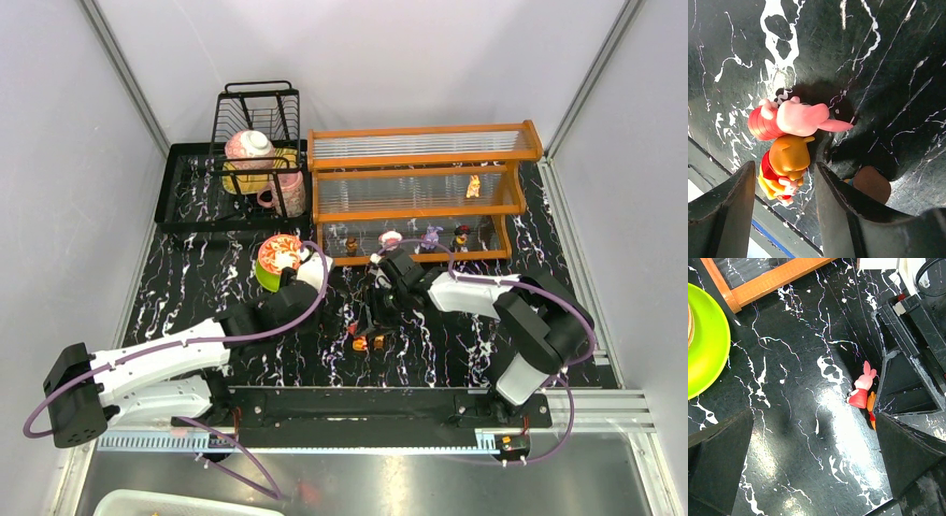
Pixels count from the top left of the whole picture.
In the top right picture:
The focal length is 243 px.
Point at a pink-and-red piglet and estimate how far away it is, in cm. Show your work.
Position in the image: (794, 118)
Edge pixels: (798, 97), (801, 136)
Span in pixels = sqrt((801 - 798)^2 + (136 - 97)^2) = 39 px
True span ≈ 2.1 cm
Distance = focal length * true span / span in pixels = 243 * 2.1 / 39 = 13.1 cm
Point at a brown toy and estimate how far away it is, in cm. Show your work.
Position in the image: (871, 183)
Edge pixels: (857, 173), (889, 193)
Span in pixels = sqrt((889 - 857)^2 + (193 - 173)^2) = 38 px
True span ≈ 1.8 cm
Distance = focal length * true span / span in pixels = 243 * 1.8 / 38 = 11.5 cm
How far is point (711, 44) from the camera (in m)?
0.16
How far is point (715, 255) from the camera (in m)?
0.07
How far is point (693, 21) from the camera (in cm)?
15.8
